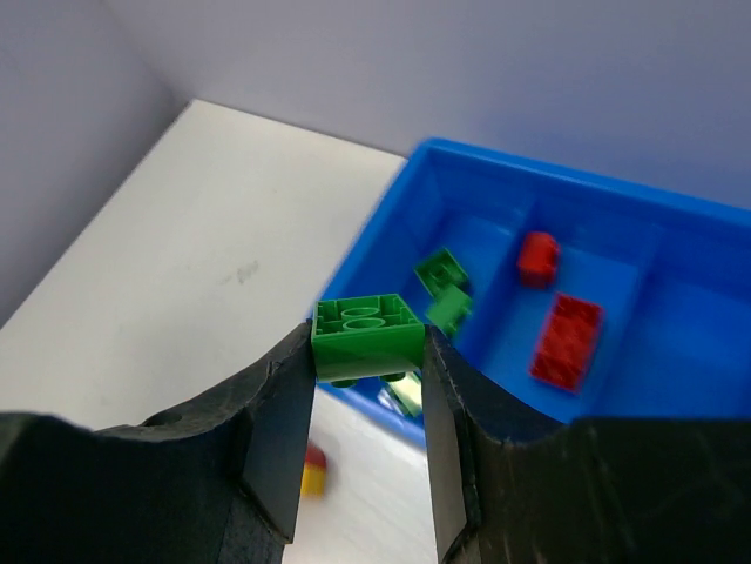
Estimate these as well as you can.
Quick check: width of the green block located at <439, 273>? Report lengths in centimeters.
About 3.2 cm
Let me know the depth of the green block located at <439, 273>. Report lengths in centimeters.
About 36.3 cm
